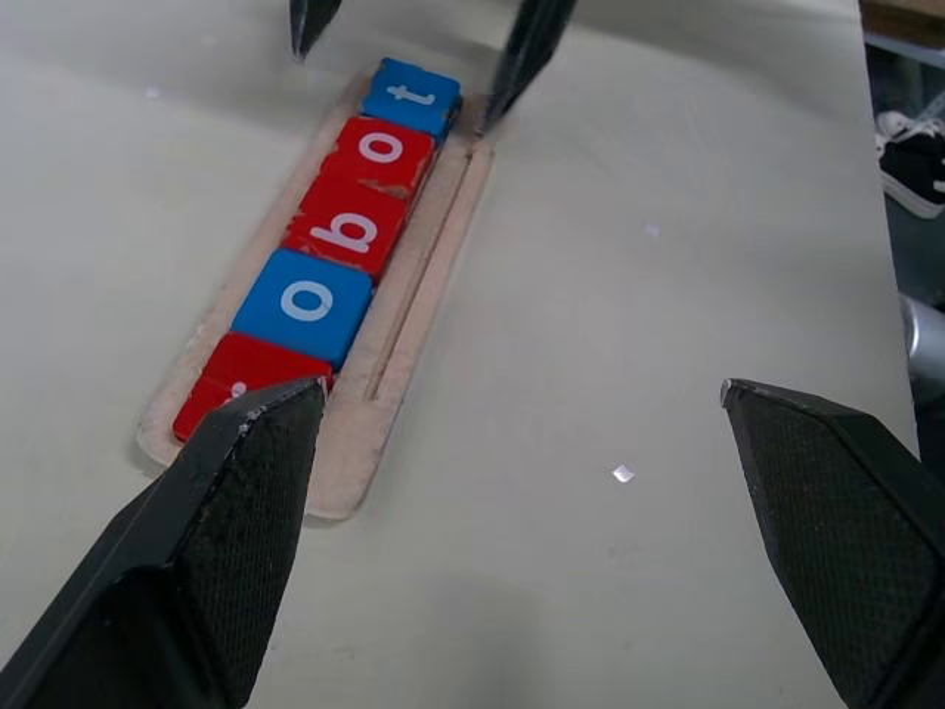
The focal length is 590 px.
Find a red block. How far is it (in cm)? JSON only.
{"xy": [381, 155], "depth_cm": 19.5}
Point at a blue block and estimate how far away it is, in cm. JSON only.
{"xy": [306, 302], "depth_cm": 16.5}
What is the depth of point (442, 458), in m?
0.153
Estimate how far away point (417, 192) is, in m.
0.195
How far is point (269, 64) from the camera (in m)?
0.221
